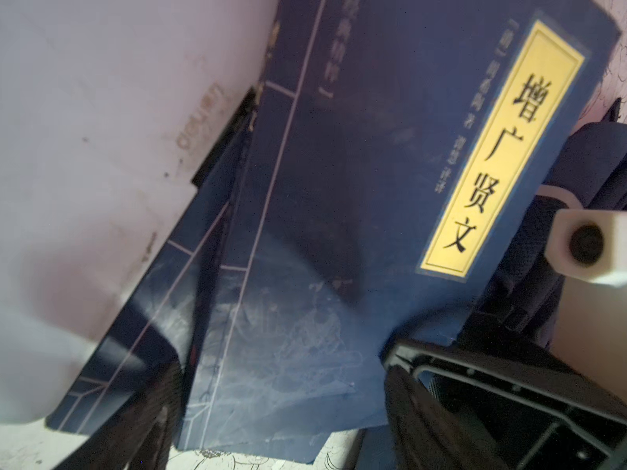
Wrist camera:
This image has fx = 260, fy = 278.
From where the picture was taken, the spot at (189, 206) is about 7 cm away.
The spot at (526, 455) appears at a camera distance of 12 cm.
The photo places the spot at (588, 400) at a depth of 12 cm.
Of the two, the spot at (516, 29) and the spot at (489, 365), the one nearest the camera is the spot at (516, 29).
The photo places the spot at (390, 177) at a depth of 9 cm.
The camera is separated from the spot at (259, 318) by 9 cm.
